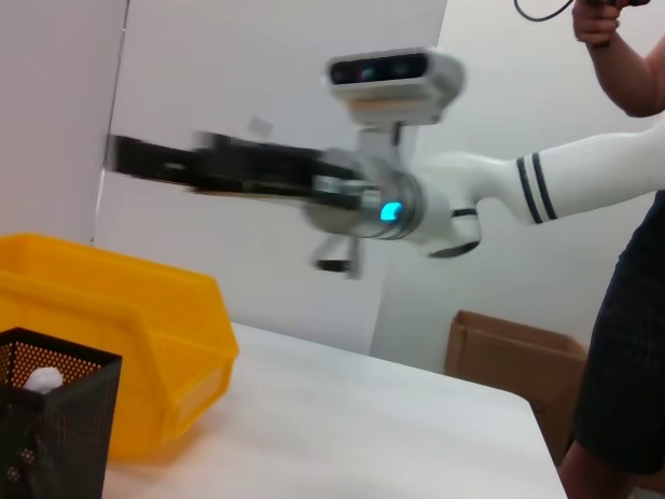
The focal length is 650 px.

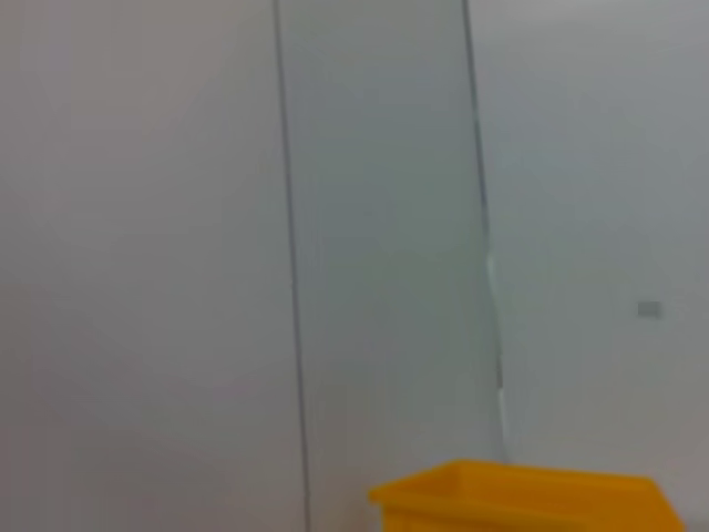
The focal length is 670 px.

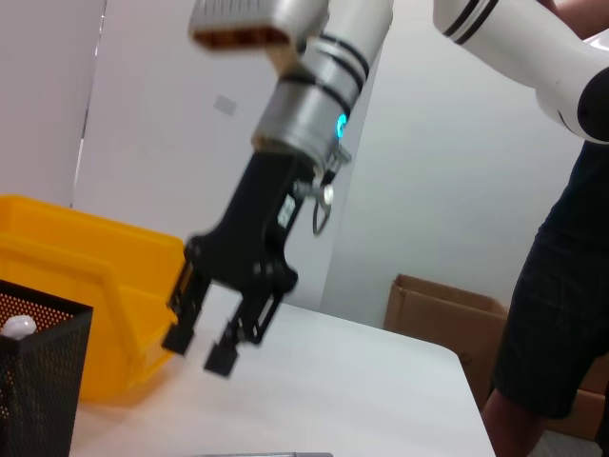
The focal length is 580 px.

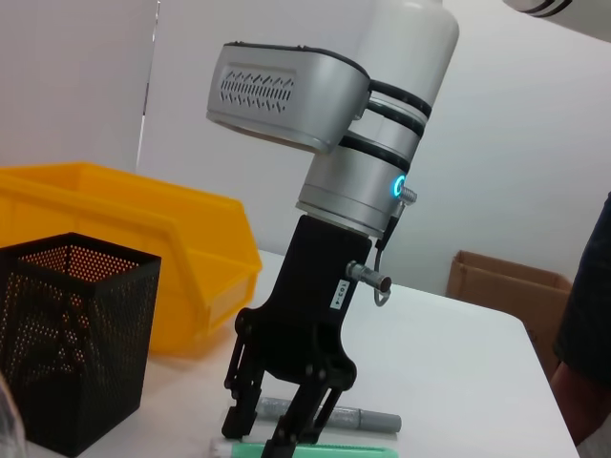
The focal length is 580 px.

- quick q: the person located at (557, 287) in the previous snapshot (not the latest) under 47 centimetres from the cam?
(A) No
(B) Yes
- (A)
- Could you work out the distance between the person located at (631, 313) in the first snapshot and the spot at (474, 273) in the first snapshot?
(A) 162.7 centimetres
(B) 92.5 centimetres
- (A)
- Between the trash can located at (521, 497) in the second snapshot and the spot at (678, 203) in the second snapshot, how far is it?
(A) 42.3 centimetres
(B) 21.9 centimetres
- (A)
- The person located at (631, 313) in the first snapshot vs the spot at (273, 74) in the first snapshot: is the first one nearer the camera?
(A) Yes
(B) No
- (B)
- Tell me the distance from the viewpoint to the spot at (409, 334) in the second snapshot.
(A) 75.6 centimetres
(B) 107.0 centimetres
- (A)
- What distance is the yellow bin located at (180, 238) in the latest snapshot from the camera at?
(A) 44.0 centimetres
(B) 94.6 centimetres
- (A)
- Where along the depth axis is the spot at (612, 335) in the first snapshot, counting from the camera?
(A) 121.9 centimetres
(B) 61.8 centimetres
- (A)
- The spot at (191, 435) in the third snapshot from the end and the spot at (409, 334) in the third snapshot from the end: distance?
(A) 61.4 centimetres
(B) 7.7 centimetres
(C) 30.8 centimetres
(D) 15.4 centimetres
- (C)
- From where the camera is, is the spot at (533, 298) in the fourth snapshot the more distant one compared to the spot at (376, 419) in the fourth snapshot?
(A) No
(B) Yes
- (B)
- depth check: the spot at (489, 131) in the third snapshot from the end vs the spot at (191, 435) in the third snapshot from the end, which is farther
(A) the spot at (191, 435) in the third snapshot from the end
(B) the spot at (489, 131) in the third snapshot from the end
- (B)
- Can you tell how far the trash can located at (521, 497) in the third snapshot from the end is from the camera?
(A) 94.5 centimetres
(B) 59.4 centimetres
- (B)
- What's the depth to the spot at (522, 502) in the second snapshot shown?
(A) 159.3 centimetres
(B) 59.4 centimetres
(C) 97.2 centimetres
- (B)
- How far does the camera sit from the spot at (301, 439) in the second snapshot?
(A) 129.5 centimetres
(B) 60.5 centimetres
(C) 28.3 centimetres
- (B)
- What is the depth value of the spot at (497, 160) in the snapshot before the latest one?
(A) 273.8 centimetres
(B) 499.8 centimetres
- (A)
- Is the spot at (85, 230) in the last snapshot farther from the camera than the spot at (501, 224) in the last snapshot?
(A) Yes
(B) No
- (B)
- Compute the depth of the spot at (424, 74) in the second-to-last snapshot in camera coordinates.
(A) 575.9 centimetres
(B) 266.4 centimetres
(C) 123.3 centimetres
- (B)
